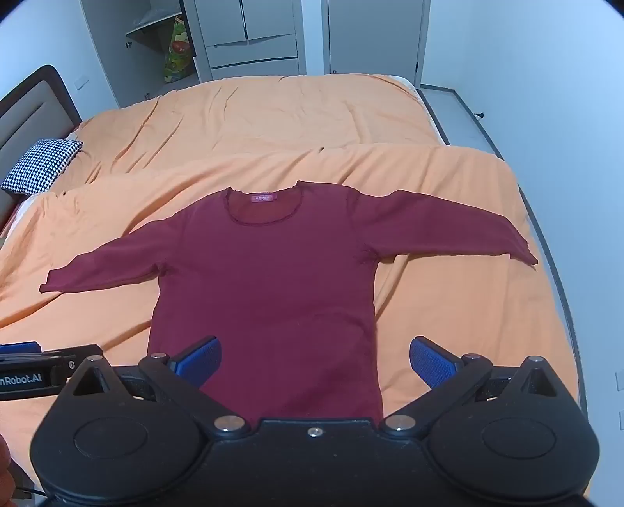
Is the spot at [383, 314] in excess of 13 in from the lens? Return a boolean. True
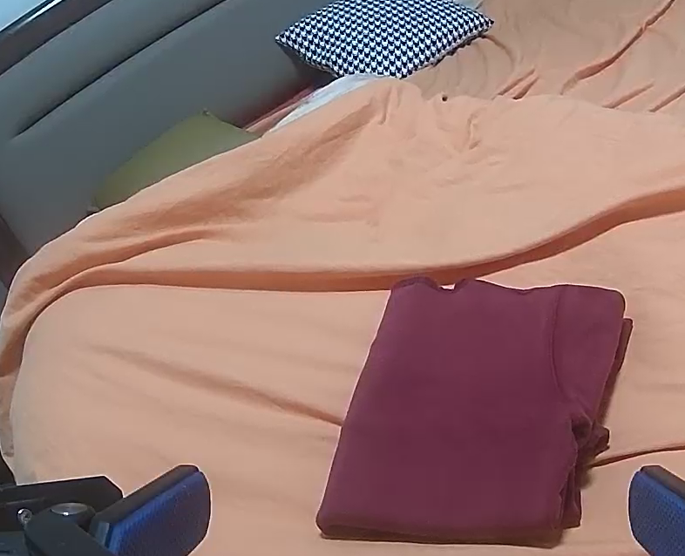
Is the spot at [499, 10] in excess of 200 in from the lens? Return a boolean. False
